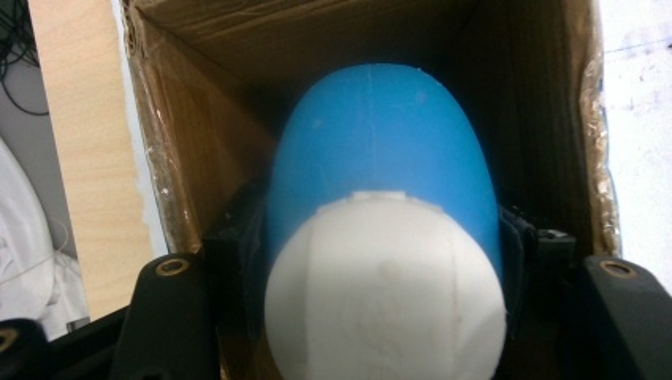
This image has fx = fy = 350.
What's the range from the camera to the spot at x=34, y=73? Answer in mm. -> Roughly 1001mm from the viewpoint.
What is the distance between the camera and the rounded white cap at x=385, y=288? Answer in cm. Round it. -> About 6cm from the camera.
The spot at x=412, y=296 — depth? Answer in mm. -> 58mm, roughly.
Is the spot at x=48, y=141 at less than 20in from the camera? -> no
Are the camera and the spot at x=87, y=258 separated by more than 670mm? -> no
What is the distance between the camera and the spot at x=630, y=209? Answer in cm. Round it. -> It's about 22cm away.
